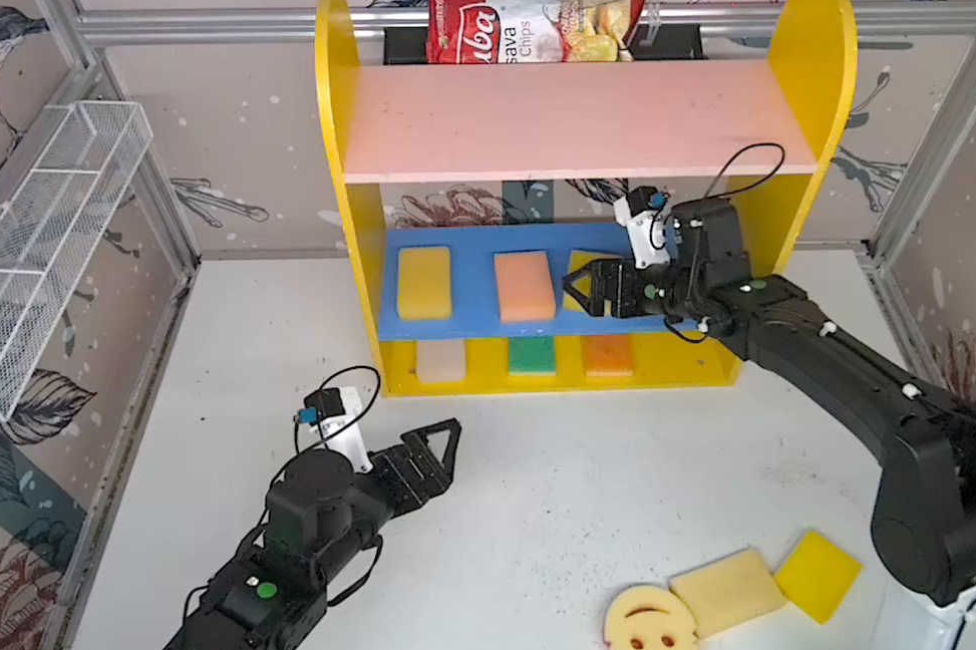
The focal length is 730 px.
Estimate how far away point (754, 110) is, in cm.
80.9
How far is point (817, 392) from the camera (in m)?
0.606
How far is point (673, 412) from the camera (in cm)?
103.2
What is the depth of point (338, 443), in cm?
71.5
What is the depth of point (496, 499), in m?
0.953
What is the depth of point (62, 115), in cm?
89.4
